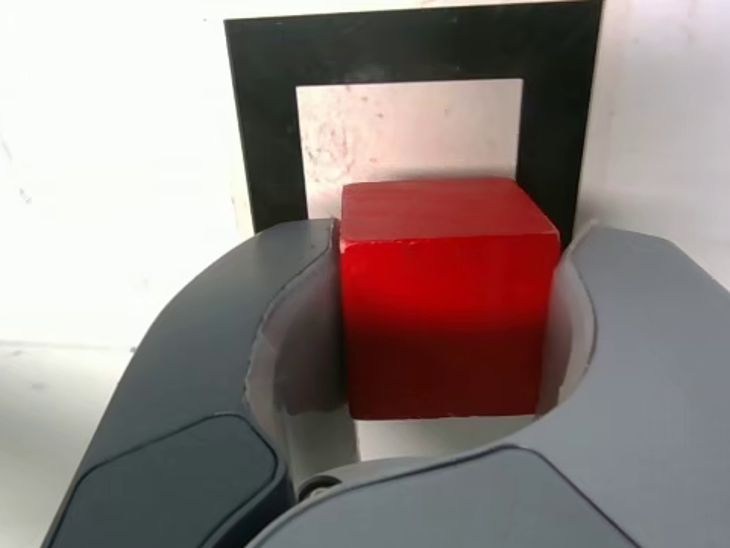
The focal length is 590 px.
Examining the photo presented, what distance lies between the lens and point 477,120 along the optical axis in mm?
164

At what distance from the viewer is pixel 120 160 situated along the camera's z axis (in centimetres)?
18.0

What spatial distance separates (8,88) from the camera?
17.3 centimetres

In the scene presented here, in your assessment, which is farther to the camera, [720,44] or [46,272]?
[46,272]

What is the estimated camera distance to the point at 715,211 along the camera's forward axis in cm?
16.9

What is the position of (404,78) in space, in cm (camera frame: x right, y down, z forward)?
(1.1, -5.3, 16.0)

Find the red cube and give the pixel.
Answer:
(446,296)

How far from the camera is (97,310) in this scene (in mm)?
209

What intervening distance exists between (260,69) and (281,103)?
0.036 feet

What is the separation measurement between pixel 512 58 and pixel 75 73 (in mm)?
123

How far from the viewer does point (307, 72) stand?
16.2 cm

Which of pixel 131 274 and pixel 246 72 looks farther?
pixel 131 274

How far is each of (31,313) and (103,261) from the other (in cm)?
4.2

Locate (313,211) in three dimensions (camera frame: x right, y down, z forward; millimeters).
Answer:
(-16, -19, 182)

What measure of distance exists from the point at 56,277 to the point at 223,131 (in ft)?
0.282

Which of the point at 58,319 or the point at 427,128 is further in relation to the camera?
the point at 58,319

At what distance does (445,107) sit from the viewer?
163 mm

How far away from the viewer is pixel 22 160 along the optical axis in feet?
0.604
